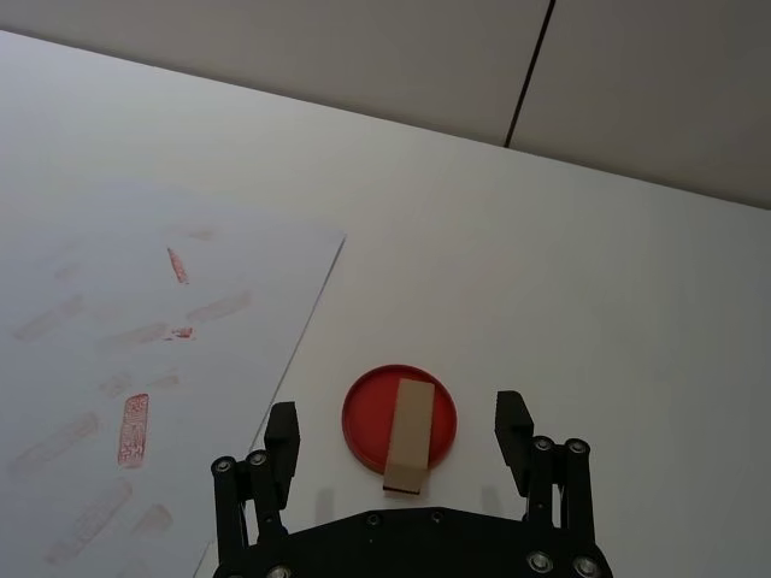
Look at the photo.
Longest visible extent of the stamp (mm)? Leave out the unit. 53
How about the stamp, does it exceed 36 mm across? (Y/N) N
How far is the stamp from where the picture was taken (mm)? Leave out the unit. 221
